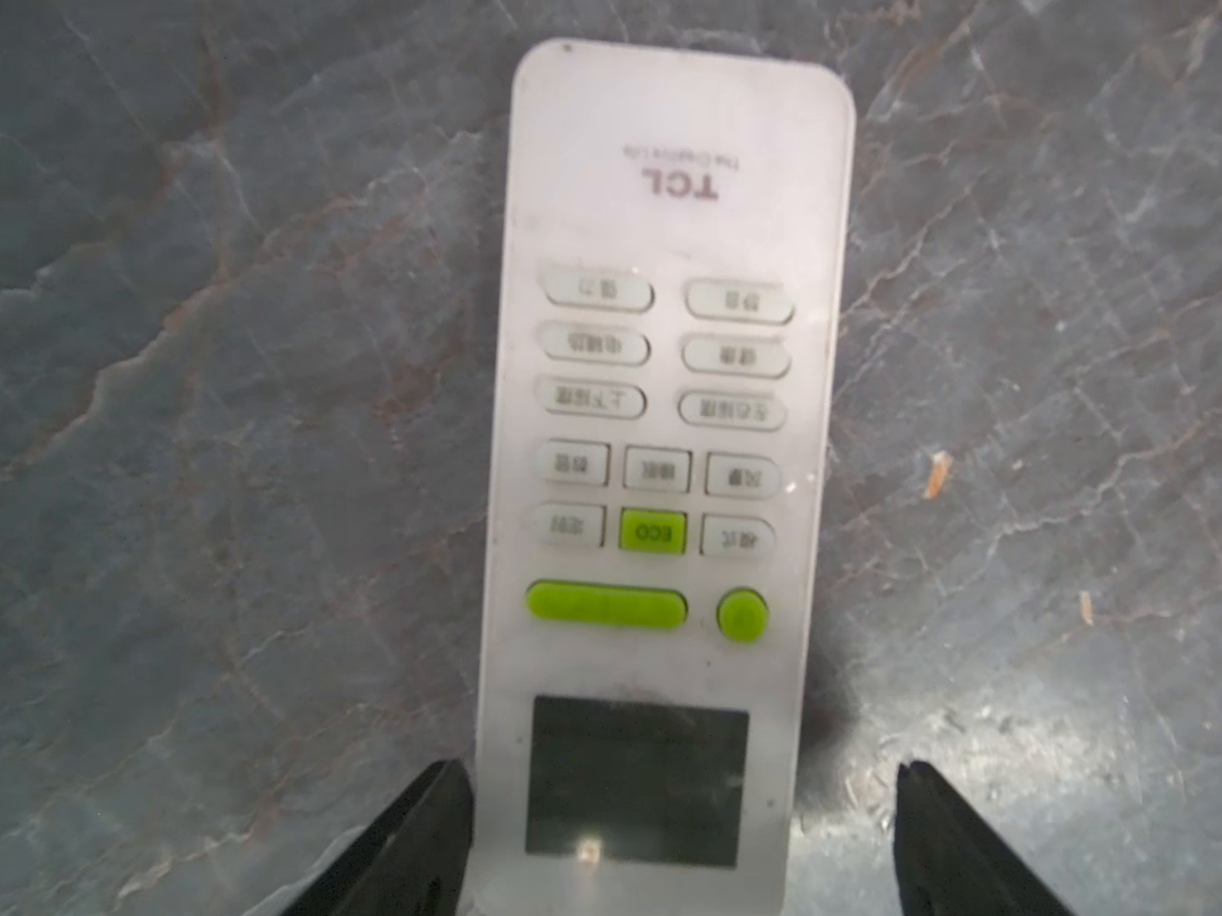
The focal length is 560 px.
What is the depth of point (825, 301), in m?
0.093
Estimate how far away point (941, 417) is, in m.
0.108
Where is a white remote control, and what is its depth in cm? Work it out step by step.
Position in the image: (678, 157)
Opposite edges: (491, 479), (820, 502)
Size in pixels = sqrt((820 - 491)^2 + (502 - 479)^2) = 330 px
Real size: about 5.6 cm
Depth = focal length * real size / size in pixels = 560 * 5.6 / 330 = 9.5 cm
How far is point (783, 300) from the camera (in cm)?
9.3
